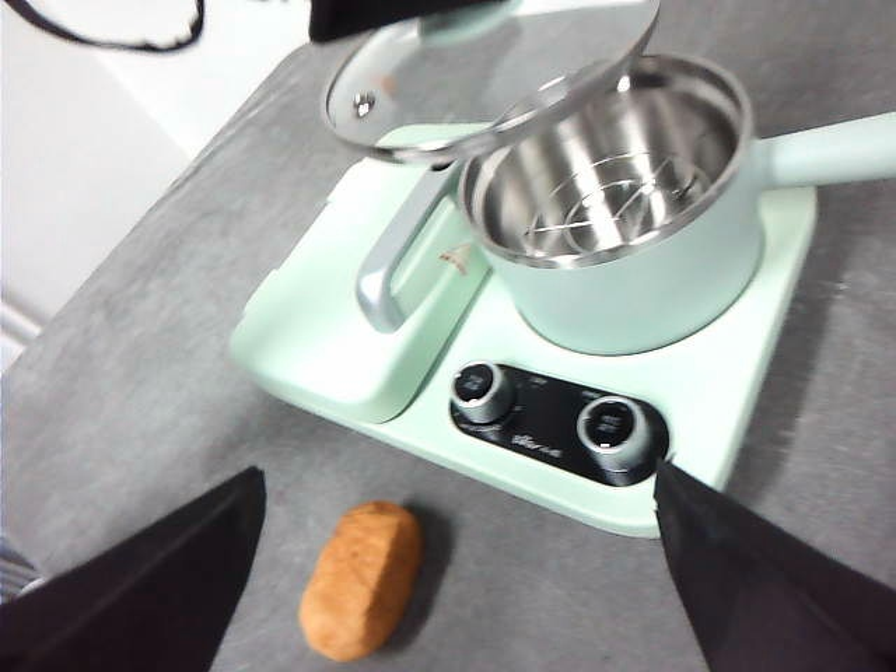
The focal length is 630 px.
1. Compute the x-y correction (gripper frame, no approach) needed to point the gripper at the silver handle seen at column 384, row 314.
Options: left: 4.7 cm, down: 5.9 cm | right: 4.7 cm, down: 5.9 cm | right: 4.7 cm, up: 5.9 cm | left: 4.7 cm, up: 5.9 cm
left: 4.7 cm, down: 5.9 cm
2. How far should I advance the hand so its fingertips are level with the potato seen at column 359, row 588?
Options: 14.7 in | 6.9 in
6.9 in
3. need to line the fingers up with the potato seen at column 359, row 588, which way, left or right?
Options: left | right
left
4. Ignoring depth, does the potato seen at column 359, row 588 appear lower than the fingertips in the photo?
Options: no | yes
yes
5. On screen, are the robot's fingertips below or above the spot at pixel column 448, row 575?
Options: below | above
above
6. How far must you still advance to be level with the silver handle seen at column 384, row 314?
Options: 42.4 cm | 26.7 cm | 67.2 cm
26.7 cm
